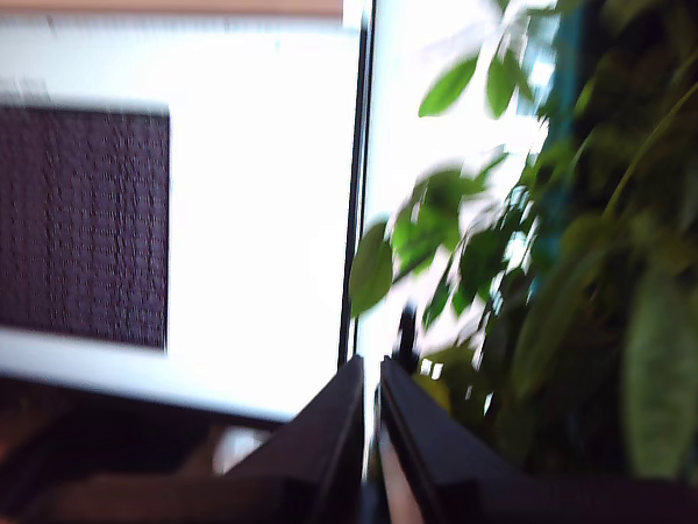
### Give the depth of the surface at (x=254, y=382) relative to the camera. Roughly is fine. Spell it out.
forty-five centimetres

### distance camera the surface at (x=610, y=41)
Roughly is fine. Spell it out.
forty-four centimetres

### depth of the surface at (x=85, y=278)
Roughly is fine. Spell it out.
forty-six centimetres

### the depth at the surface at (x=419, y=103)? Roughly is fine. Spell it out.
forty-nine centimetres

### What is the distance between the surface at (x=629, y=119) and the surface at (x=191, y=419), measured point to point? Roughly is fine. Spell it out.
forty-five centimetres

### Estimate the distance that separates the surface at (x=254, y=382) and the surface at (x=528, y=37). Roughly is fine. Spell it out.
thirty-eight centimetres

### Can you estimate how far the surface at (x=85, y=278) is from the surface at (x=419, y=103)? Roughly is fine. Spell it out.
thirty-four centimetres

